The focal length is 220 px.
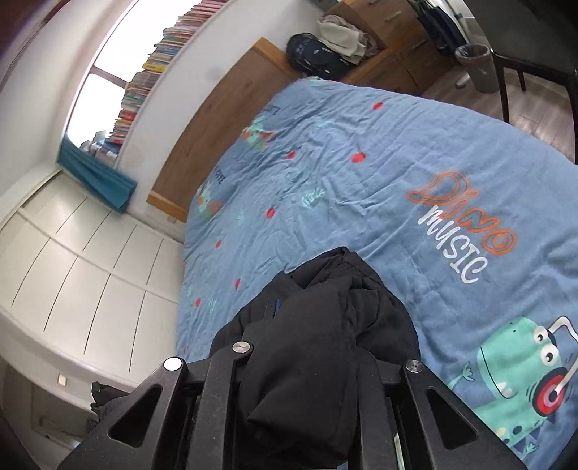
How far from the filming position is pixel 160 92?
3.517 ft

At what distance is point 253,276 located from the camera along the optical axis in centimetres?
63.7

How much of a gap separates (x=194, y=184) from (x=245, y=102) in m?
0.732

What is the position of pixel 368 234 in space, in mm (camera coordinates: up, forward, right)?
(20, 391, 135)

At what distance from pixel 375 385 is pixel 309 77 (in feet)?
4.860

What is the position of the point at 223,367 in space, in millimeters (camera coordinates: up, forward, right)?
(-45, 69, -26)

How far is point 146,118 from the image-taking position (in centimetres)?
116.0

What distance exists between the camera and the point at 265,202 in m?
0.799

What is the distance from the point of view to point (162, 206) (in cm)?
158.5

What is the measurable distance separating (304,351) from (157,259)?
188.8cm

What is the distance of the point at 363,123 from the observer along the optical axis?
55.9 centimetres

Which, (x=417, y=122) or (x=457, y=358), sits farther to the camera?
(x=417, y=122)

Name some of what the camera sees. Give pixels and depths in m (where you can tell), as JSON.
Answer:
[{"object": "dark backpack", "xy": [318, 54]}, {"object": "blue dinosaur-print bedspread", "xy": [361, 174], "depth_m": 0.472}]

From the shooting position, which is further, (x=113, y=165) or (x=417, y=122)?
(x=113, y=165)

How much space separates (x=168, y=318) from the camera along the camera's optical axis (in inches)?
51.54

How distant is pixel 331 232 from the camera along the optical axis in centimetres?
47.4

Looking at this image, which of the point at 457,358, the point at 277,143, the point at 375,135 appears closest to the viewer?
the point at 457,358

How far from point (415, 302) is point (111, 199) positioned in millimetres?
2039
